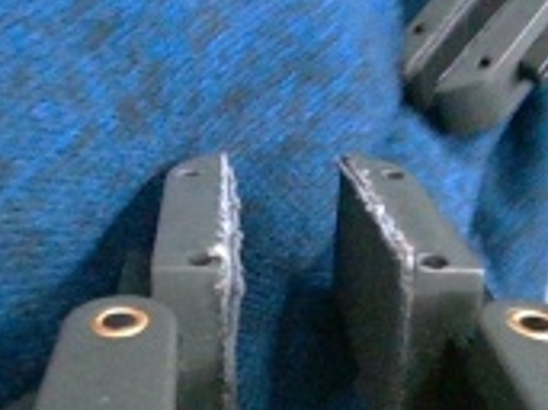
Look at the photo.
The spot at pixel 8,254 is how far from the camera? (Unit: mm) Answer in JSON. Answer: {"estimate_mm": 86}
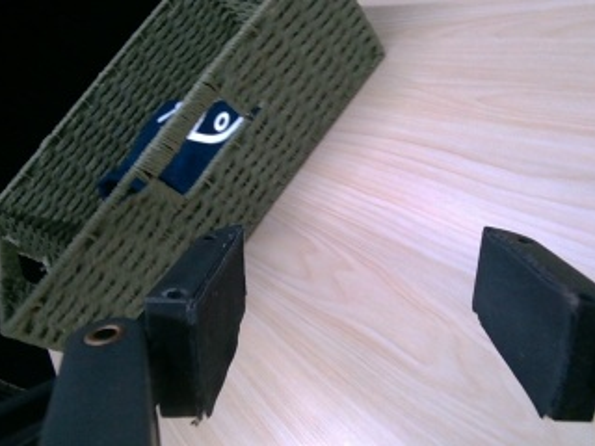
The spot at pixel 579,164 is how far from the camera? (Unit: mm) Answer in JSON. Answer: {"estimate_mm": 232}
